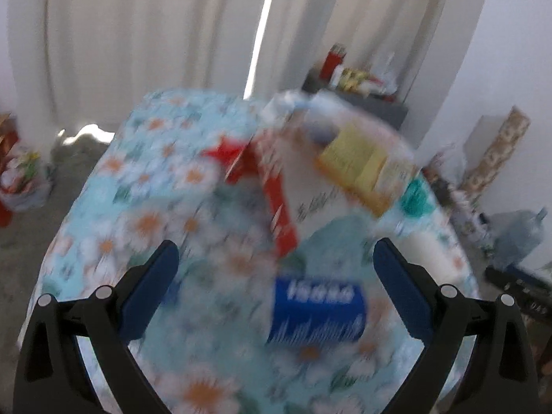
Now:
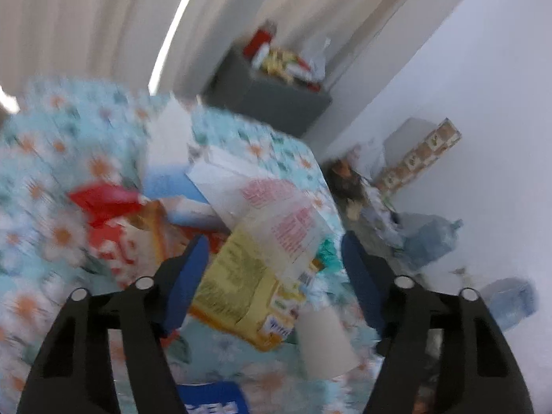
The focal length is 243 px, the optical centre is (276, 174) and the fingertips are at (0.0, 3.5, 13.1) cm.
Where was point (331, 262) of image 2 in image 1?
[426, 209]
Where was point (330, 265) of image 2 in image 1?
[425, 210]
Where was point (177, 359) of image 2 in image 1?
[294, 270]
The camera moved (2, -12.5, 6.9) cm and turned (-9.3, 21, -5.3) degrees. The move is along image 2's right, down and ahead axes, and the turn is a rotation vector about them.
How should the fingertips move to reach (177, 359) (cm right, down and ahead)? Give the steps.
Match in image 1: (294, 270)
Lens distortion: too large to triangulate
Depth ≈ 17.4 cm
Right of the camera ≈ -9.8 cm
Down from the camera ≈ 18.4 cm
Offset = (right, down, depth) - fingertips = (-9.8, 18.4, 17.4) - (0.0, 3.5, 13.1) = (-9.8, 14.9, 4.3) cm
Between the fingers? no
